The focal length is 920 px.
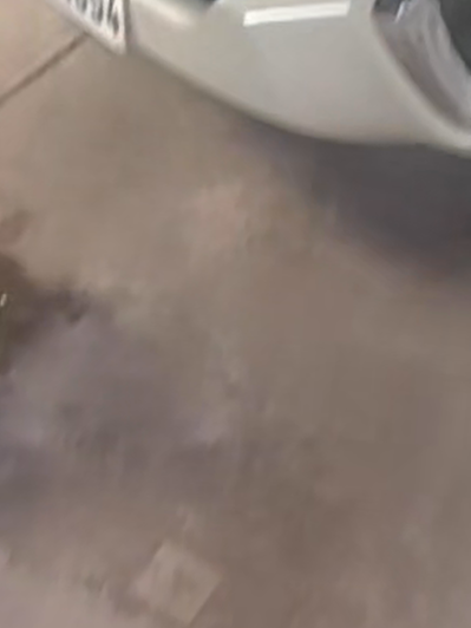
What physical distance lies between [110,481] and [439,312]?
840 millimetres

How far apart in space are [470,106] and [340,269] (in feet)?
2.439

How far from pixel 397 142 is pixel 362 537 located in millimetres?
697

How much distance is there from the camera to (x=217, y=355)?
1977 mm

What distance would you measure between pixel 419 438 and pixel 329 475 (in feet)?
0.658

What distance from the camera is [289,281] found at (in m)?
2.150

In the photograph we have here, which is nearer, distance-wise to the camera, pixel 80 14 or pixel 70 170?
pixel 80 14

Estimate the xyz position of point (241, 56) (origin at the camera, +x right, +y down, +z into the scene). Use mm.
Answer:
(14, -401, 1560)

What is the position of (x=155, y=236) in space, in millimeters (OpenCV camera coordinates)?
(-180, -169, 2205)

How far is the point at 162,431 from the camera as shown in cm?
183.9

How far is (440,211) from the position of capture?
2187mm

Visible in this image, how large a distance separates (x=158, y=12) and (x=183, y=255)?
656 millimetres

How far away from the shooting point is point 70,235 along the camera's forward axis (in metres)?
2.173

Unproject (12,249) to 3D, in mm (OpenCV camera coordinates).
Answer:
(-477, -129, 2100)

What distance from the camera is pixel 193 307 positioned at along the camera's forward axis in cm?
207.6

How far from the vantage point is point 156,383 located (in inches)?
75.63

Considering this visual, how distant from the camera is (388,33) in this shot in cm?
149.2

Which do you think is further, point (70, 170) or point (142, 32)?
point (70, 170)

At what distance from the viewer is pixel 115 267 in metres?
2.124

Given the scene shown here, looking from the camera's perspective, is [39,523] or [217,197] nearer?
[39,523]

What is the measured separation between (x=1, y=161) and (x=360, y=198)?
0.855m
